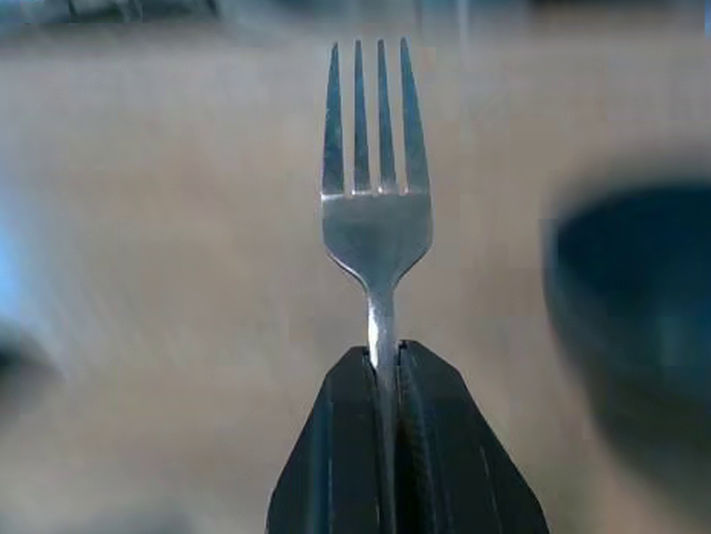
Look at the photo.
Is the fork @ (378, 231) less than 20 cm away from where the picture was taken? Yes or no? Yes
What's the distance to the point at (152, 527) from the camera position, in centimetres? 17.2
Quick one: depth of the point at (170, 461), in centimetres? 18.7
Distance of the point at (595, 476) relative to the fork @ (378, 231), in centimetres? 10.2
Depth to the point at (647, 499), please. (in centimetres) 16.4
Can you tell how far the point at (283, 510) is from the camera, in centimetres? 7.0
